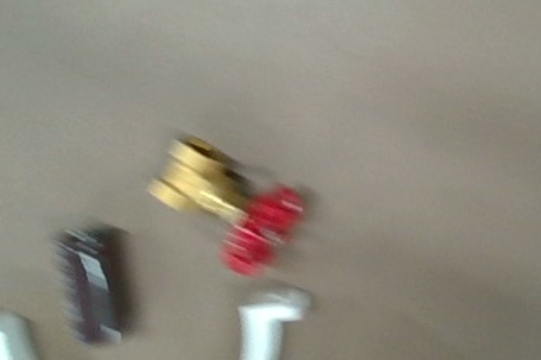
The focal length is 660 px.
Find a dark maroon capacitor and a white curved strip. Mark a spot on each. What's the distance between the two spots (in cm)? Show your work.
Dark maroon capacitor: at (88, 254), depth ≈ 35.8 cm
White curved strip: at (2, 333), depth ≈ 37.4 cm
Difference in the image plane ≈ 7.4 cm
Depth difference = 37.4 - 35.8 = 1.6 cm
Straight-line distance = sqrt(difference in the image plane^2 + depth difference^2) = sqrt(7.4^2 + 1.6^2) = 7.6 cm
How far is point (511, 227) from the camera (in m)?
0.356
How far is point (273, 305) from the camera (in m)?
0.354
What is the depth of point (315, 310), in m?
0.374
